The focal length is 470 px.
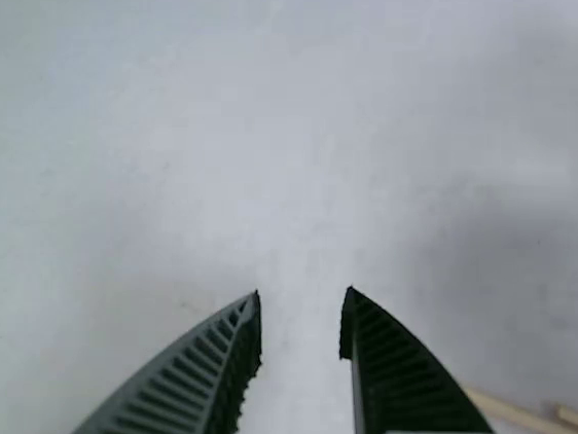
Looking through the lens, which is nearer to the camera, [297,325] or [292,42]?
[297,325]

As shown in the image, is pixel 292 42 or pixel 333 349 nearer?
pixel 333 349

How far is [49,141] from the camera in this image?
23.8cm

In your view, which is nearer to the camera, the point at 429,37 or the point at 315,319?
the point at 315,319

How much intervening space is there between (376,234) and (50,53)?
0.21m

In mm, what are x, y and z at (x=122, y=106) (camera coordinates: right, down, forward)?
(-88, -58, 245)

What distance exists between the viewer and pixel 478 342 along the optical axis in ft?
0.60

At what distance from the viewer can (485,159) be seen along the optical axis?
219 millimetres

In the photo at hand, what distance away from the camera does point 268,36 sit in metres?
0.26

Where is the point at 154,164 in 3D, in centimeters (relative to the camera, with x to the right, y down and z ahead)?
(-6.6, -2.6, 22.8)

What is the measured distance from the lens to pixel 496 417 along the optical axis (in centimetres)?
17.2

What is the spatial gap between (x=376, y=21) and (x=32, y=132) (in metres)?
0.20

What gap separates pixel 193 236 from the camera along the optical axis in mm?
210

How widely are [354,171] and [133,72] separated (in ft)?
0.44

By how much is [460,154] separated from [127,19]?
0.667ft

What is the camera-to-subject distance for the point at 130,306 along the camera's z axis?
0.649ft

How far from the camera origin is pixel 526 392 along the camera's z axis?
176 mm

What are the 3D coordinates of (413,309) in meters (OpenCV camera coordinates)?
(0.050, 0.037, 0.191)

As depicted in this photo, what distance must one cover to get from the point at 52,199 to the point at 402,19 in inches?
8.15

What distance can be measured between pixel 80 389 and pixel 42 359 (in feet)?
0.07

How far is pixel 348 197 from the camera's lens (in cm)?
21.4
